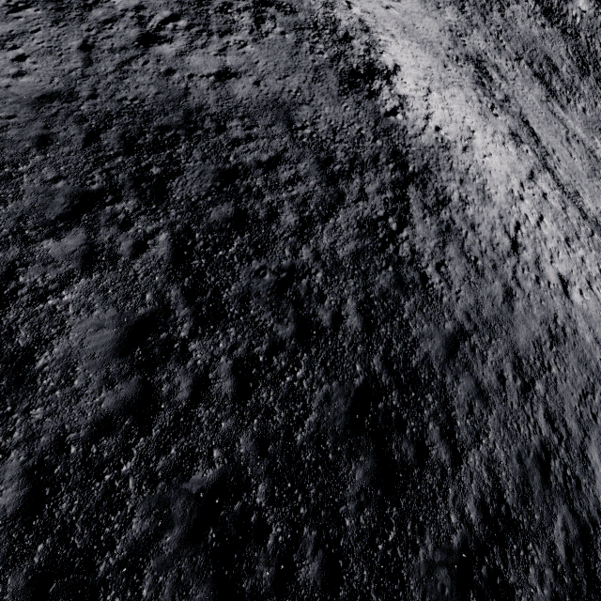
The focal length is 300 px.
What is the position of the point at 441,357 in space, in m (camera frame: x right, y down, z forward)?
(4.43, 1.78, 9.42)

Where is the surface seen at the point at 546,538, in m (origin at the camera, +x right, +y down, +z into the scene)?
(6.30, 6.11, 7.71)

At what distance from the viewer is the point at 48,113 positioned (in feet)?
29.7

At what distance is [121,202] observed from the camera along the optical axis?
8.57 m

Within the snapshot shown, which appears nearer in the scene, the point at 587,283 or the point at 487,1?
the point at 587,283

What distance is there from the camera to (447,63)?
27.5 meters

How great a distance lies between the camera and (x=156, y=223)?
28.2 feet

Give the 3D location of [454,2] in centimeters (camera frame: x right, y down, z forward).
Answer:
(2017, -3916, 3947)

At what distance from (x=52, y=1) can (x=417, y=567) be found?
68.1 ft

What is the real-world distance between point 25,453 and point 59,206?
5.98 meters

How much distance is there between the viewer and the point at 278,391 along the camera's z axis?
7516 millimetres

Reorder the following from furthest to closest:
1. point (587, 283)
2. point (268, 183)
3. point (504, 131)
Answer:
point (504, 131) → point (587, 283) → point (268, 183)

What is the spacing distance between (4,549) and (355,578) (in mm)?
6433

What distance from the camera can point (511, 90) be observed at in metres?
32.8

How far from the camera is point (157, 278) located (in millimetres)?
7945

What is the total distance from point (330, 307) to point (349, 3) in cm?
2730

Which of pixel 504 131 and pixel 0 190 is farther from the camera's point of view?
pixel 504 131

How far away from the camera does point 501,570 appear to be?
23.0 feet

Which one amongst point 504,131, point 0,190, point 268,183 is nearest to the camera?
point 0,190

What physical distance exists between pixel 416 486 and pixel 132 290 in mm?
8570

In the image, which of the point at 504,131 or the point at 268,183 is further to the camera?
the point at 504,131

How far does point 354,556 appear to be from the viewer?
6.37 metres

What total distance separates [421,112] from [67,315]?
20298 mm
